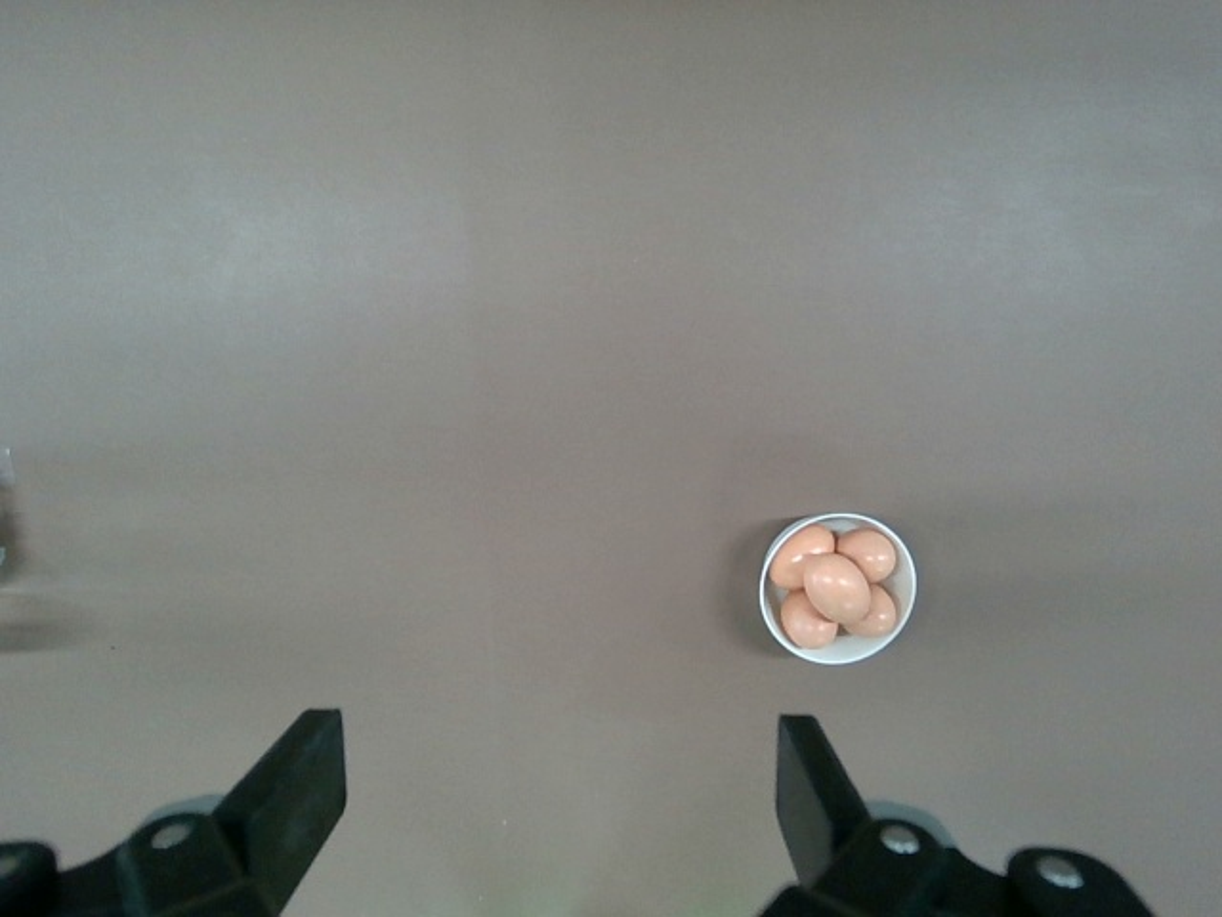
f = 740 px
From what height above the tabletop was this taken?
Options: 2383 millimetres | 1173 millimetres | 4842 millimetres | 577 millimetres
577 millimetres
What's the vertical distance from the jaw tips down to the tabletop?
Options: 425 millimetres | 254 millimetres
425 millimetres
